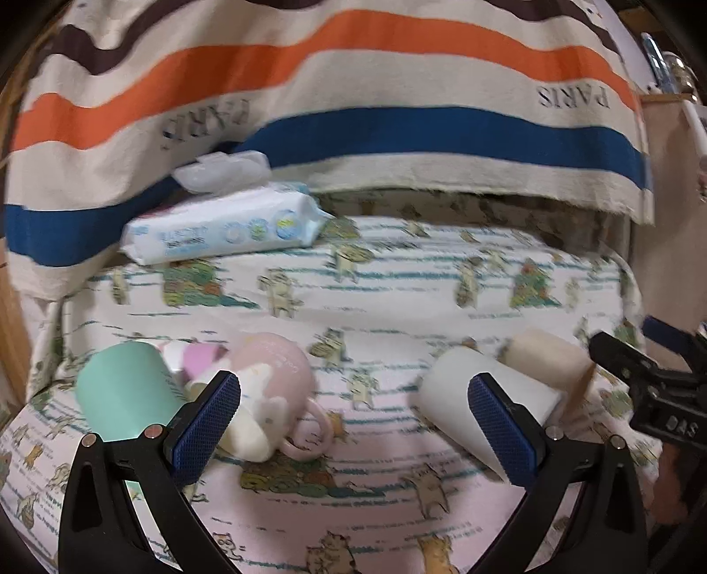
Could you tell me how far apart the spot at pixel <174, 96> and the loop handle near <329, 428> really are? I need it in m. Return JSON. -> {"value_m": 0.342}
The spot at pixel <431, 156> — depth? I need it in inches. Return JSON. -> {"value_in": 11.2}
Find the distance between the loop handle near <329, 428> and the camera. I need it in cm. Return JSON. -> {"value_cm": 21.4}
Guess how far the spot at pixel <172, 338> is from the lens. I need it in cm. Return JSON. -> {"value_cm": 26.1}
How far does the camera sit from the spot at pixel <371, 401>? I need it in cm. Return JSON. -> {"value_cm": 26.6}
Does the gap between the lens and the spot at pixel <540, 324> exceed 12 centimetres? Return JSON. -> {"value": true}
